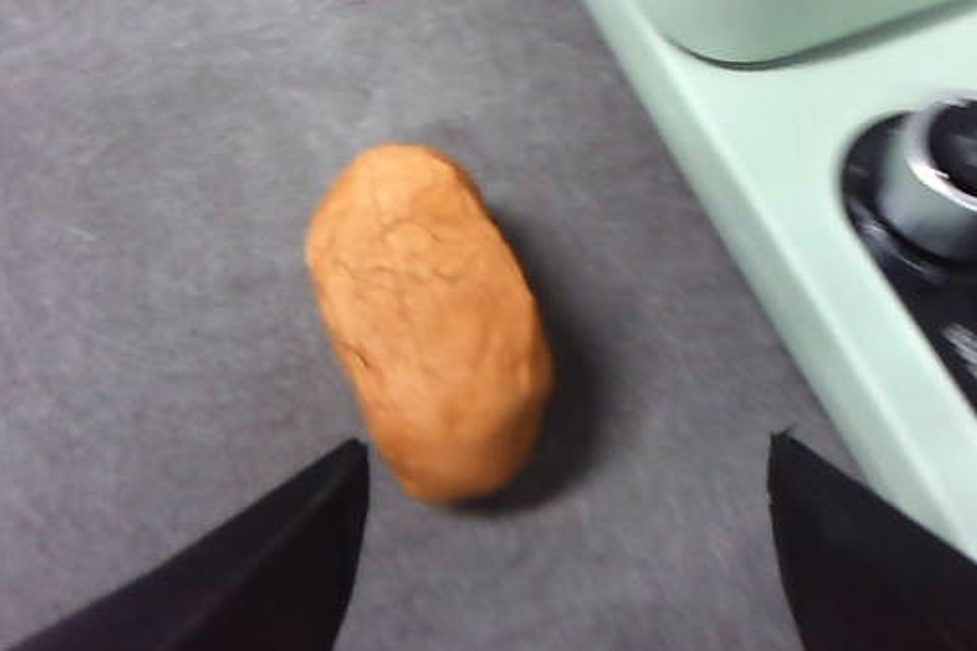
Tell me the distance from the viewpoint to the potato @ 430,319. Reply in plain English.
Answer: 19.8 centimeters.
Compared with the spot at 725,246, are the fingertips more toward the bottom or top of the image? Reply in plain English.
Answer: The fingertips are nearer the bottom of the image than the spot at 725,246.
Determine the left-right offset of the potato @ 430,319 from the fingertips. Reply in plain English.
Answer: Roughly 3.2 centimeters to the left.
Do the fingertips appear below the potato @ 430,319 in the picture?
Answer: Yes.
